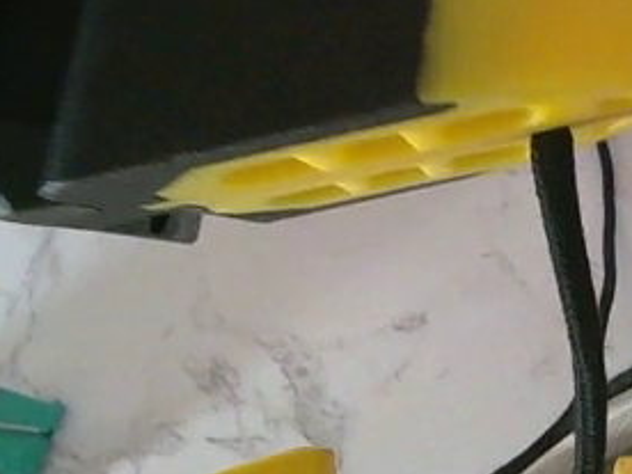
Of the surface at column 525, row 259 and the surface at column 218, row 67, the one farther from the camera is the surface at column 525, row 259.
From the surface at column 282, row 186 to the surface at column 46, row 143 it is 2.4 cm.
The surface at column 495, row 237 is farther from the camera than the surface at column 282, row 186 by 22.6 cm.
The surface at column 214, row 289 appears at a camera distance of 39.5 cm.
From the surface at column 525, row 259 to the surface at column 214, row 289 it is 14.2 cm.
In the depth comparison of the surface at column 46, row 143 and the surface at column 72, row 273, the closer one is the surface at column 46, row 143.
